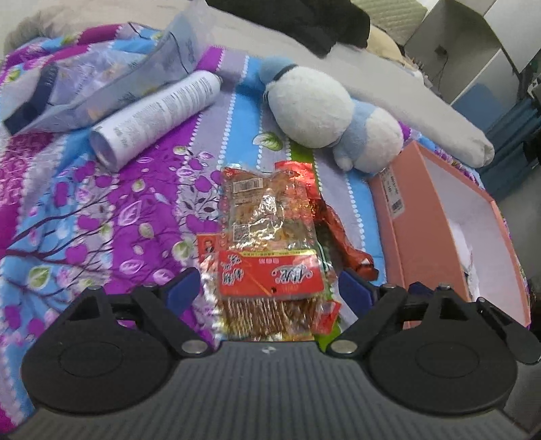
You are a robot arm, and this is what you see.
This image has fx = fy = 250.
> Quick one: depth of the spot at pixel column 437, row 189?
approximately 41.0 cm
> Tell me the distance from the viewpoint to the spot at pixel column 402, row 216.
approximately 32.5 cm
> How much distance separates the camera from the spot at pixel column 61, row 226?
approximately 18.4 cm
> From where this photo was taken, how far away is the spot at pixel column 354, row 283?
approximately 11.9 cm
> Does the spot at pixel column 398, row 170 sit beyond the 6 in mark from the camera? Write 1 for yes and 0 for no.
1
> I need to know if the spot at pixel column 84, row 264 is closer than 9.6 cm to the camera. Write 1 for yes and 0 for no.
0
